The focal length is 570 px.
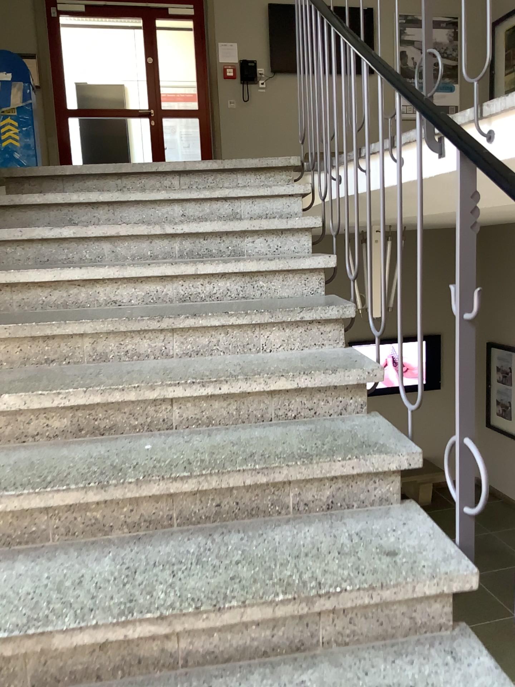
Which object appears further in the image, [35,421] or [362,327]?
[362,327]

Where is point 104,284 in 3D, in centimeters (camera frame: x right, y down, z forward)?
(-60, -20, 227)

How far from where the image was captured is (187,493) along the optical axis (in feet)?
4.76

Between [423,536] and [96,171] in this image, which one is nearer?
[423,536]

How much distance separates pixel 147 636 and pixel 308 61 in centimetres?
257

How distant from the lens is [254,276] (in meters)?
2.28

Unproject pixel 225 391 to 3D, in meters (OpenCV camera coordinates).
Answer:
(-0.09, 0.17, 1.71)

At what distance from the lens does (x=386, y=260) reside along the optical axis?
1769 mm

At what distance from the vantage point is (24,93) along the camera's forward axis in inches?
179

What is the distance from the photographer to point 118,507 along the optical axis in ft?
4.73

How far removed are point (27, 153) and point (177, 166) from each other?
213 centimetres

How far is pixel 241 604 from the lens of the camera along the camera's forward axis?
119cm

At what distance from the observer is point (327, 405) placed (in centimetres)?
177

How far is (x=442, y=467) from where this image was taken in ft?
4.49

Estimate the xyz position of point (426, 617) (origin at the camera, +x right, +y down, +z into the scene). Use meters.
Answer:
(0.38, 0.62, 1.26)

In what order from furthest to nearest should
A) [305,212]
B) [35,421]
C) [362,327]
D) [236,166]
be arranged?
[236,166] > [305,212] > [362,327] > [35,421]

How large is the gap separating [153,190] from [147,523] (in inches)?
75.8

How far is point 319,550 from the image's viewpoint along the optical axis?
1.35 m

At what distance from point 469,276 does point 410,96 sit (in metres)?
0.63

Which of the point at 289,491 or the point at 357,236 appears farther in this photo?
the point at 357,236

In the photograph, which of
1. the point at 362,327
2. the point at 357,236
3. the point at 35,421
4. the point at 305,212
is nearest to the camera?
the point at 35,421

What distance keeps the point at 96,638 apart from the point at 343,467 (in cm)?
69

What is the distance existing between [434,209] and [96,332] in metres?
1.66
